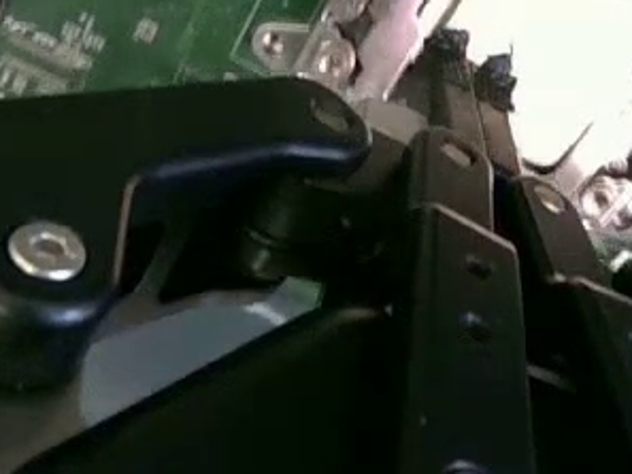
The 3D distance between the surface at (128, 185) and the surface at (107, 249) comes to 10 millimeters.
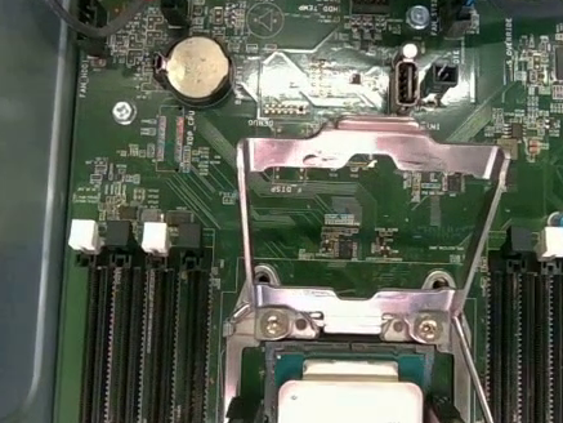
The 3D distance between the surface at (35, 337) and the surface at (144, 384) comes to 35 millimeters.
